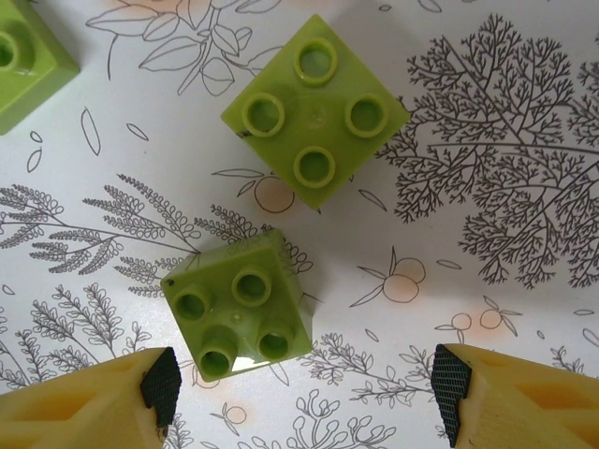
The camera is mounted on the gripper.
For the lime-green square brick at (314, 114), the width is 3cm.
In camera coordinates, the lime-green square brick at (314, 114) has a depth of 8cm.
